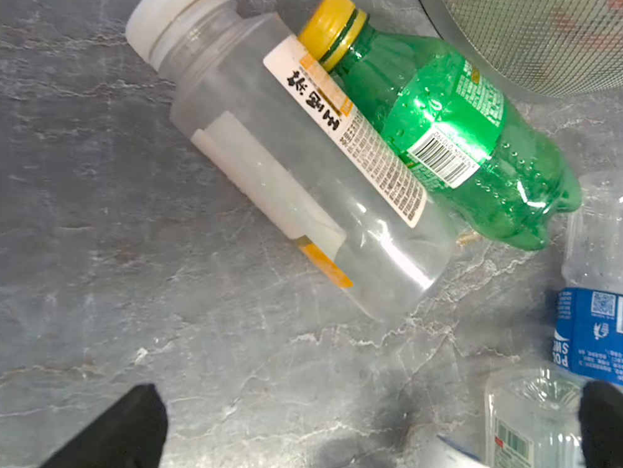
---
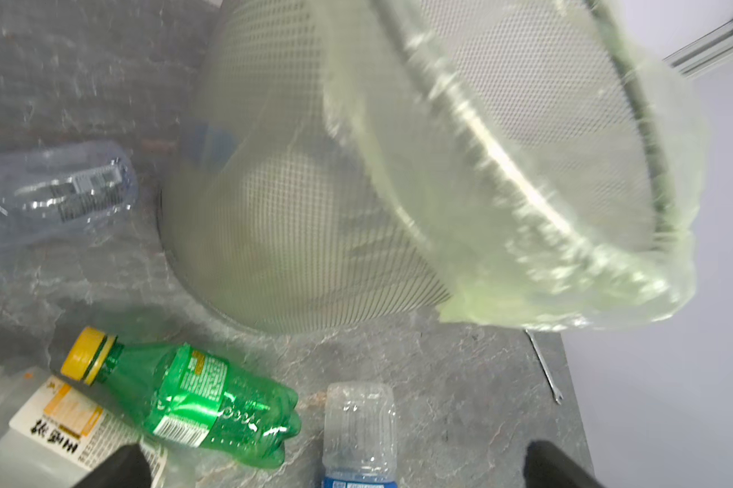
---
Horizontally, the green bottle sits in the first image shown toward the right.
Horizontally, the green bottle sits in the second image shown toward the left.
